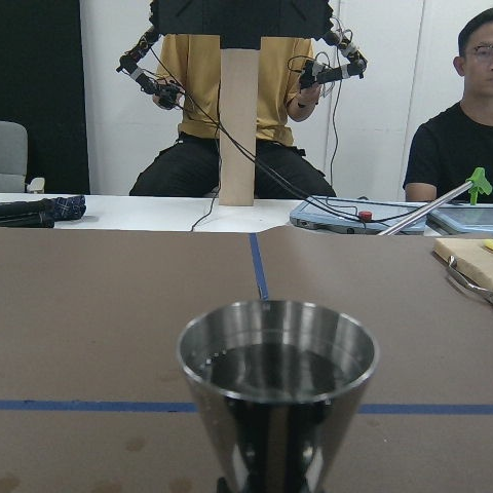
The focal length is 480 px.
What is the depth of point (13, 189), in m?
2.222
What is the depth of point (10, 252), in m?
0.591
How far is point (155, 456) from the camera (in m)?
0.269
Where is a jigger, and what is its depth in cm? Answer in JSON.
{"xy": [277, 372], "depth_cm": 19.4}
